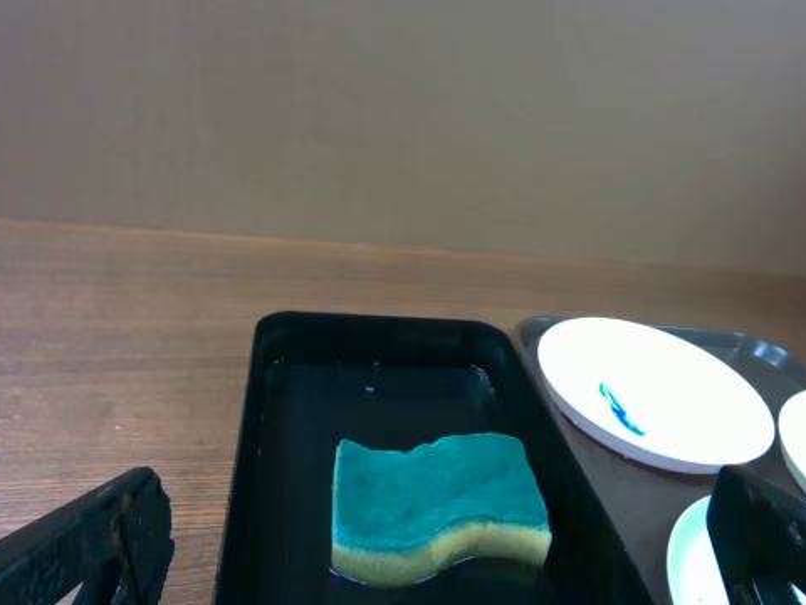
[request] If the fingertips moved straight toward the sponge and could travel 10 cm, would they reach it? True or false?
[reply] false
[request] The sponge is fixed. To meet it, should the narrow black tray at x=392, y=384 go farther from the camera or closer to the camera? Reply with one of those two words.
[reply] closer
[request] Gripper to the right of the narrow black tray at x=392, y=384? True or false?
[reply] true
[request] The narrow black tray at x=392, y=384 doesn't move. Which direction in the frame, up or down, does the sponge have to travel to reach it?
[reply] up
